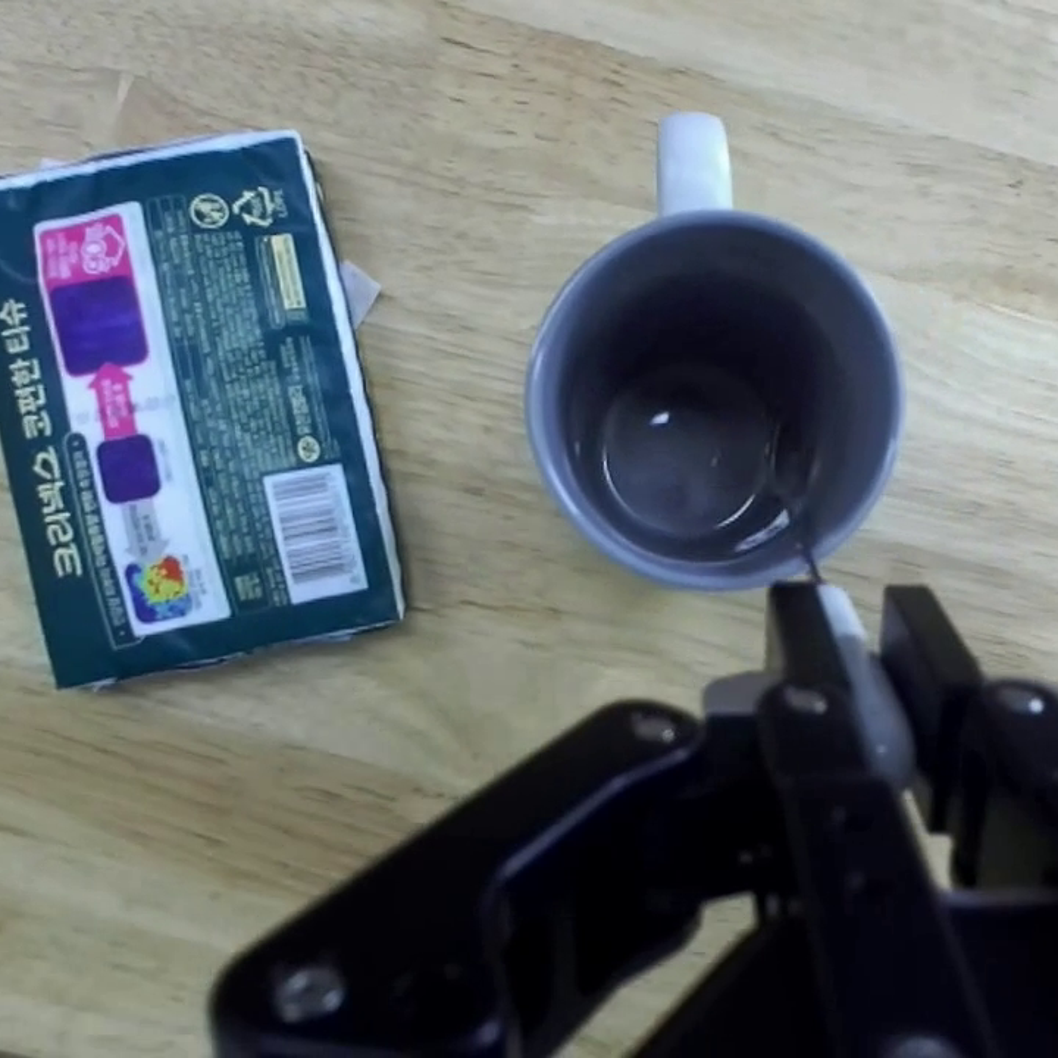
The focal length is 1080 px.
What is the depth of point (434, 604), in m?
0.364
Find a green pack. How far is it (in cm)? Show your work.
Location: (180, 418)
Edges: (123, 151), (238, 654)
Apparent size = √((238 − 123)² + (654 − 151)²) = 516 px
Physical size ≈ 15.9 cm
Distance = focal length × physical size / apparent size = 1080 × 15.9 / 516 = 33.3 cm
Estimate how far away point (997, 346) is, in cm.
37.2
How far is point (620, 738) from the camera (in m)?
0.118
